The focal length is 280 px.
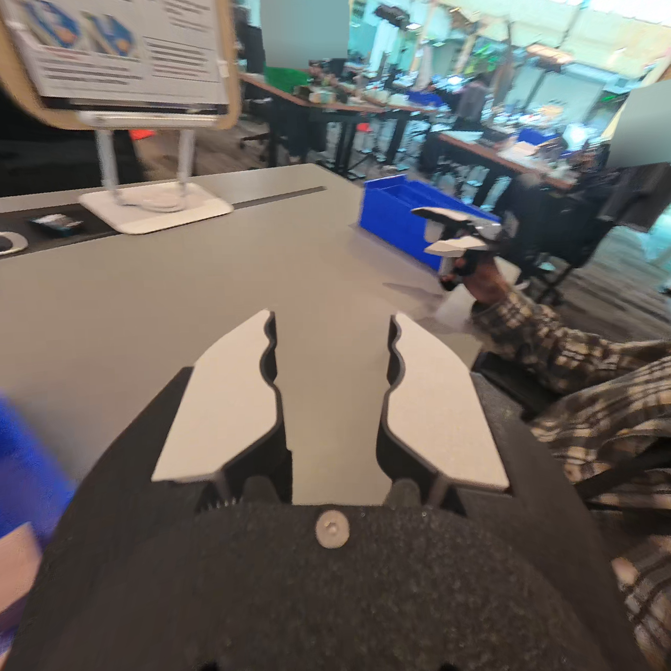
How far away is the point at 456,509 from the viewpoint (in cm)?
6.0

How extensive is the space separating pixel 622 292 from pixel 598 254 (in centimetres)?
95.9

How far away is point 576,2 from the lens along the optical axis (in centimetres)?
404.3

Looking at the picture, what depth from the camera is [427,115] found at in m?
3.783

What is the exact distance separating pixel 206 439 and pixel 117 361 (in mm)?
329

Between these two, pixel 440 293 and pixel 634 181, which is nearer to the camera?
pixel 440 293

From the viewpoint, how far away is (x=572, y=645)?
0.125 feet

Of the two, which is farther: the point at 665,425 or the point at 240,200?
the point at 240,200

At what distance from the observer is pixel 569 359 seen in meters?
0.459

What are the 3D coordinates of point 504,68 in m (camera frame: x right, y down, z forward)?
(1.049, -1.656, 1.748)

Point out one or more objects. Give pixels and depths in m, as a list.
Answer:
- bare grey table (181, 290): 0.417 m

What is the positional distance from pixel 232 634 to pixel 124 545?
2.6cm

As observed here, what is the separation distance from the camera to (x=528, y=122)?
3657mm

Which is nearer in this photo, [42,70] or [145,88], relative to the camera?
[42,70]

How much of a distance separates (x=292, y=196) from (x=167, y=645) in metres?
0.830

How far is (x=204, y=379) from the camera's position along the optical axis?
0.280 ft

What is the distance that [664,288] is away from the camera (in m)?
3.069

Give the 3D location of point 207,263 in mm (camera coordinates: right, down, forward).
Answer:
(-216, -121, 473)
